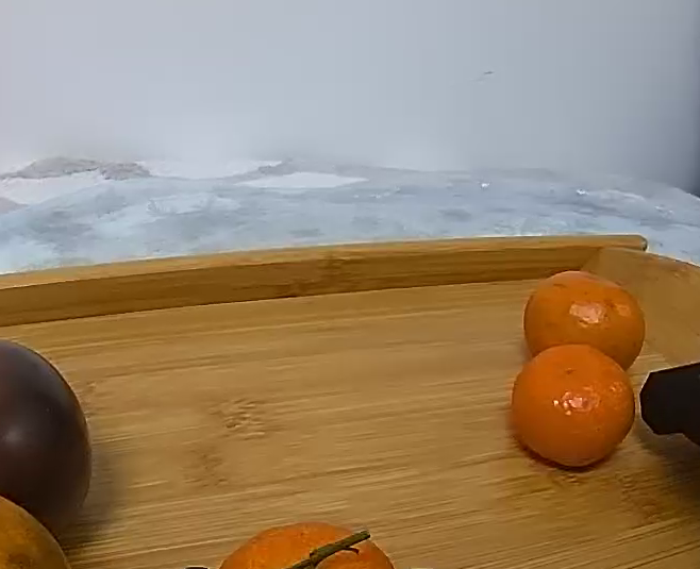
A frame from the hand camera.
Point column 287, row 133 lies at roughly 64 centimeters from the camera.
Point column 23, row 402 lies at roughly 17 centimeters from the camera.
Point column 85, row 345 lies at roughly 27 centimeters from the camera.
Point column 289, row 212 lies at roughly 45 centimeters from the camera.
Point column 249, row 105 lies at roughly 63 centimeters from the camera.
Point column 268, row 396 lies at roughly 25 centimeters from the camera.
